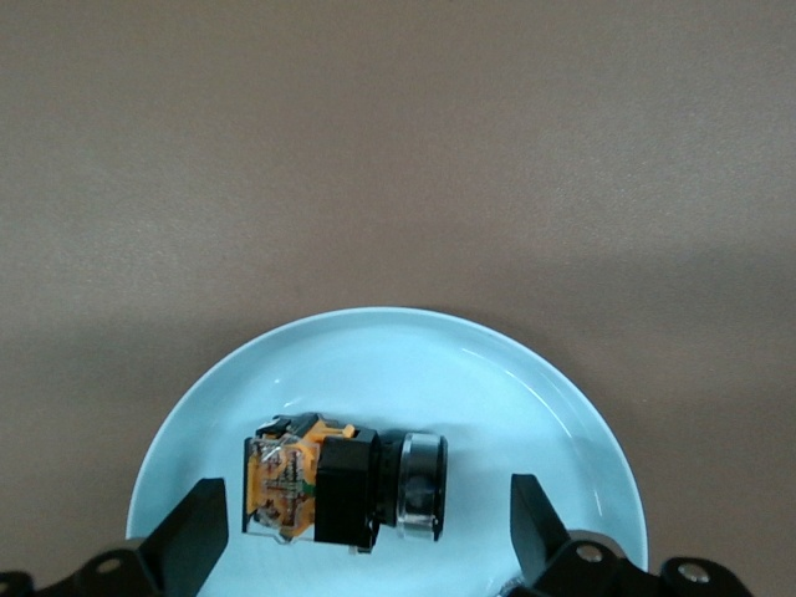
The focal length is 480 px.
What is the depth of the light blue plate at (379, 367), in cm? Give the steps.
Physical size ≈ 16.5 cm
Opposite edges: (148, 452), (621, 452)
Apparent size = 621 - 148 = 473 px
Depth = focal length * physical size / apparent size = 480 * 16.5 / 473 = 16.7 cm
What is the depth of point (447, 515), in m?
0.19
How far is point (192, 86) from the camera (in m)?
0.18
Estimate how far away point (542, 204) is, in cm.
18.0
